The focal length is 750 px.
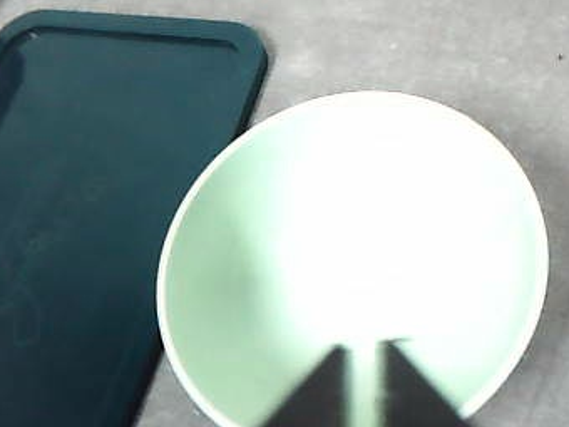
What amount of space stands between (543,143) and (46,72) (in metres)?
0.26

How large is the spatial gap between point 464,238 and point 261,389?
9.9cm

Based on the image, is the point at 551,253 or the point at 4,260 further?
the point at 4,260

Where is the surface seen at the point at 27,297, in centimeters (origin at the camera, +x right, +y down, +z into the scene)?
(-11.3, 3.7, 35.3)

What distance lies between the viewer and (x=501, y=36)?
0.35m

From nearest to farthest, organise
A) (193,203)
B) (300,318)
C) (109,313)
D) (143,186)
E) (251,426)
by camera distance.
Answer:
1. (251,426)
2. (193,203)
3. (300,318)
4. (109,313)
5. (143,186)

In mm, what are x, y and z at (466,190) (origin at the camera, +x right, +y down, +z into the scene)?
(71, -9, 291)

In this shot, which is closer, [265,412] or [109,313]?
[265,412]

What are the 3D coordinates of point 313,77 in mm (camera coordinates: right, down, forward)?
(14, -67, 371)

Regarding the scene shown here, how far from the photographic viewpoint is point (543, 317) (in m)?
0.28

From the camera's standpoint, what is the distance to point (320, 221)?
33.3cm

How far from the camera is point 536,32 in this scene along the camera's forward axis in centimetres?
34.6

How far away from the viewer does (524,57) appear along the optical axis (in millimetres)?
341

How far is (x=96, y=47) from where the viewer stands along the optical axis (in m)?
0.42

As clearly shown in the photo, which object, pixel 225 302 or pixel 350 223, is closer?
pixel 225 302

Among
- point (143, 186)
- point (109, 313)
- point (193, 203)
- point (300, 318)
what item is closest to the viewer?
point (193, 203)

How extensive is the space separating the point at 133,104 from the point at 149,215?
6.7 centimetres

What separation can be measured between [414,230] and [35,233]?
0.18 meters

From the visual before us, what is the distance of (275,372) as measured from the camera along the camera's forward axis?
0.30 meters

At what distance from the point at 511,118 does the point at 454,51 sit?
0.157 ft

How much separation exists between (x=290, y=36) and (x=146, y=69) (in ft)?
0.25

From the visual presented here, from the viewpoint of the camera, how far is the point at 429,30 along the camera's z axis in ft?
1.19

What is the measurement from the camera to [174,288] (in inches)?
10.93
